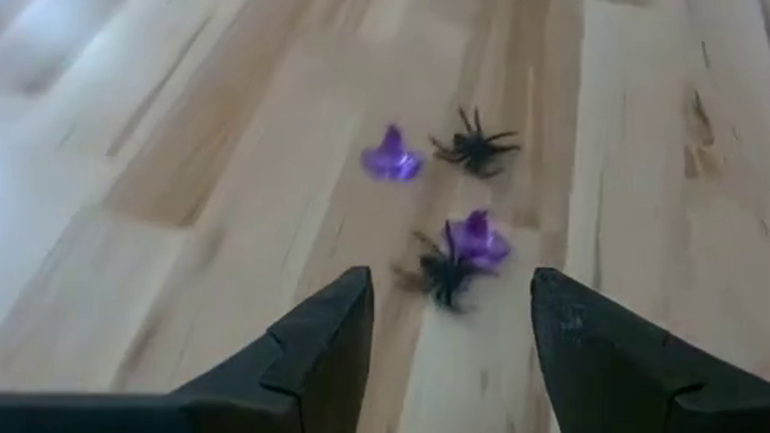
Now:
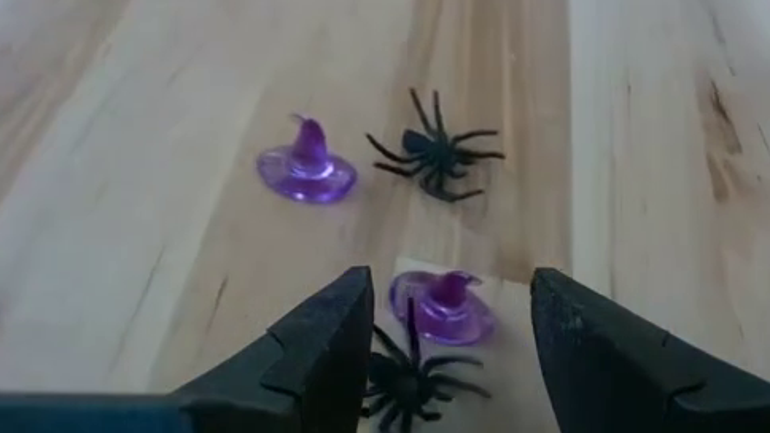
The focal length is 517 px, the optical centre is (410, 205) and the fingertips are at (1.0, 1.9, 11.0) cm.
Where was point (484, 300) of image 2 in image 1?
[504, 237]
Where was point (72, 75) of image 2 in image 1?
[250, 110]
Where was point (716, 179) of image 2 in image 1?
[690, 163]
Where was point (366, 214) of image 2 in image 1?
[428, 186]
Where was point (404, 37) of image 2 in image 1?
[457, 72]
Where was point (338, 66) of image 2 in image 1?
[411, 93]
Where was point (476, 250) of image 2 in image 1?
[501, 209]
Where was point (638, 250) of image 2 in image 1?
[620, 213]
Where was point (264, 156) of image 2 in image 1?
[364, 152]
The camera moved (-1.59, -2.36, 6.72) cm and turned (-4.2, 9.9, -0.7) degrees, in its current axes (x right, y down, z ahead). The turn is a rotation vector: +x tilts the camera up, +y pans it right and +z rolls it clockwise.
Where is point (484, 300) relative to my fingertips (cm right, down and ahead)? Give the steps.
Match in image 1: (504, 237)
Lens distortion: small
Corrected for the turn = (504, 237) rotated by (4.2, -9.9, 0.7) degrees = (413, 199)
Shift in y = 199 - 300 = -101 px
Pixels from centre = 199 - 205 = -6 px
Depth = (focal length * move down - pixels from centre * move ahead) / shift = (517 * (-2.36) - (-6) * 6.72) / (-101) = (-1220.12 - (-40.32)) / (-101) = -1179.8 / (-101) = 11.7 cm
Right of the camera = (x - centre x) * depth / focal length = (484 - 410) * 11.7 / 517 = 1.7 cm
Down from the camera = (y - centre y) * depth / focal length = (300 - 205) * 11.7 / 517 = 2.1 cm
From the fingertips = (right, down, depth) - fingertips = (1.7, 2.1, 11.7) - (1.0, 1.9, 11.0) = (0.7, 0.2, 0.7) cm
Between the fingers? maybe
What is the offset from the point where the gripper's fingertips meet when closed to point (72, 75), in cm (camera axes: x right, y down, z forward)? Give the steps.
Match in image 1: (250, 110)
Lens distortion: small
Corrected for the turn = (250, 110) rotated by (4.2, -9.9, 0.7) degrees = (143, 59)
Shift in x = 143 - 72 = 71 px
Pixels from centre = 143 - 410 = -267 px
Depth = (focal length * move right - pixels from centre * move ahead) / shift = (517 * (-1.59) - (-267) * 6.72) / 71 = (-822.03 - (-1794.24)) / 71 = 972.21 / 71 = 13.7 cm
Right of the camera = (x - centre x) * depth / focal length = (72 - 410) * 13.7 / 517 = -9.0 cm
Down from the camera = (y - centre y) * depth / focal length = (75 - 205) * 13.7 / 517 = -3.4 cm
From the fingertips = (right, down, depth) - fingertips = (-9.0, -3.4, 13.7) - (1.0, 1.9, 11.0) = (-10.0, -5.3, 2.7) cm
Between the fingers? no
